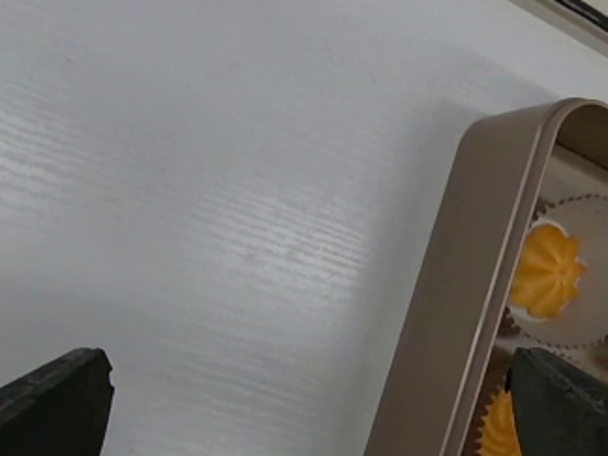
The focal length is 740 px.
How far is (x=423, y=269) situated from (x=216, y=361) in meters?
0.10

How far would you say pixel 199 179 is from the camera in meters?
0.28

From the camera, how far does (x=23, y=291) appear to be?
25.4cm

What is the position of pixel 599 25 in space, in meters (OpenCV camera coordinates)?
(0.134, -0.092, 0.333)

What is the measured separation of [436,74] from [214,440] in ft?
0.58

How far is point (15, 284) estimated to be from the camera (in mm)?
253

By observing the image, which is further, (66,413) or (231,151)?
(231,151)

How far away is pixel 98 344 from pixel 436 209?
0.491 feet

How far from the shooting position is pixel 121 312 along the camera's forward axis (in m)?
0.27

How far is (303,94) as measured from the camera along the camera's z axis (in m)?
0.29

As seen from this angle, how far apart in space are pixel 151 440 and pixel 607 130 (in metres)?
0.22

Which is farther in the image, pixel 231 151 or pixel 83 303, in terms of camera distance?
pixel 231 151

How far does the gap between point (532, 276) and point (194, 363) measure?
15.5 centimetres

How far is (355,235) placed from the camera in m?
0.30

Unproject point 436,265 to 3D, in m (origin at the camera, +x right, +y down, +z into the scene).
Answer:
(0.055, 0.016, 0.304)

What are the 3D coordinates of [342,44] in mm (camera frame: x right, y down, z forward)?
(16, -73, 301)

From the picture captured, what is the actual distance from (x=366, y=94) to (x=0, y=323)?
0.539 feet

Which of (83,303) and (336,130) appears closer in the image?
(83,303)

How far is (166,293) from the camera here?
0.27 metres

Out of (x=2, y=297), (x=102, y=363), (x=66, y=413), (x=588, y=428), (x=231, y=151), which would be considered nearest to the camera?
(x=588, y=428)

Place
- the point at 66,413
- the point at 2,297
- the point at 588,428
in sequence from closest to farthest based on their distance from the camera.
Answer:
1. the point at 588,428
2. the point at 66,413
3. the point at 2,297

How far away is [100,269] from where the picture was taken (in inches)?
10.39

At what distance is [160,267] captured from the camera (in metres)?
0.27
